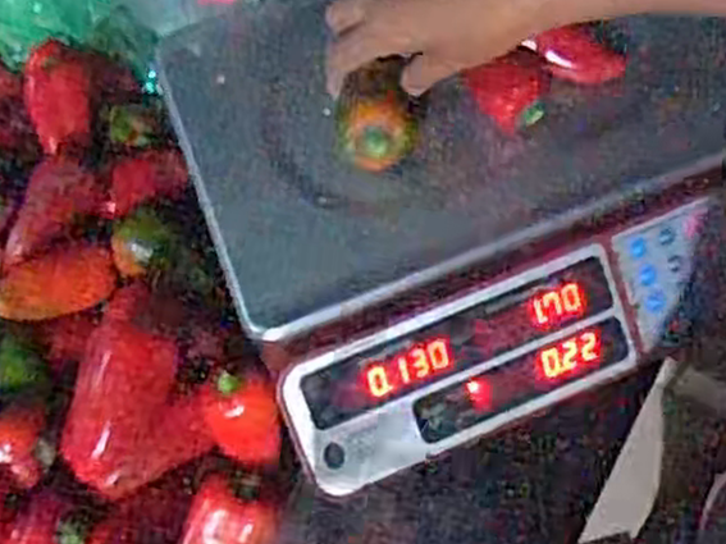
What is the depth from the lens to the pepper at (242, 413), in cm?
56.0
